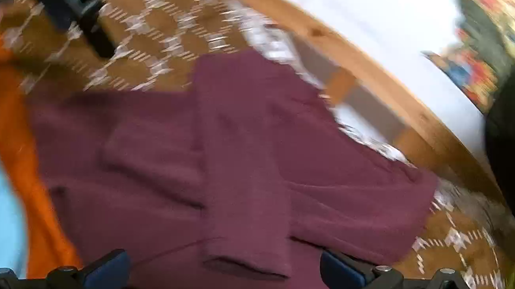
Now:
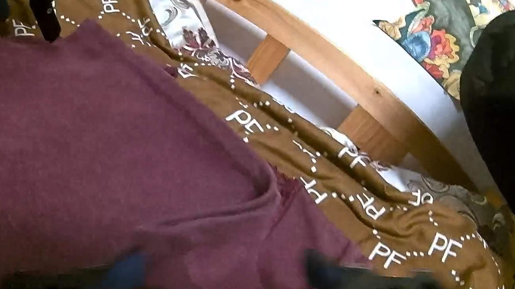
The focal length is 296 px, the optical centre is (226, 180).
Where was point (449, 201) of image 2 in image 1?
[470, 206]
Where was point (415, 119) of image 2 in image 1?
[454, 138]
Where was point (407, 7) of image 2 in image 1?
[451, 41]
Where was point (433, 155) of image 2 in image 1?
[466, 168]
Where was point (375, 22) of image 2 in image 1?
[426, 54]
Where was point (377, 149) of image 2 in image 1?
[423, 162]
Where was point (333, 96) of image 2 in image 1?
[391, 117]
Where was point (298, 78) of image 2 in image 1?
[364, 102]
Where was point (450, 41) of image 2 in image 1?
[486, 70]
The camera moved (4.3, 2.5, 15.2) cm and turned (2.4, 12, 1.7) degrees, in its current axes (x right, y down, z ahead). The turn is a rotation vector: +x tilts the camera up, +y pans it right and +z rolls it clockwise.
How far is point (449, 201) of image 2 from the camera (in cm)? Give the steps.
In image 1: (470, 206)
Lens distortion: too large to triangulate
Depth: about 31.4 cm
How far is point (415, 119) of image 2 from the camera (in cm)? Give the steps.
In image 1: (454, 138)
Lens distortion: too large to triangulate
Depth: about 40.9 cm
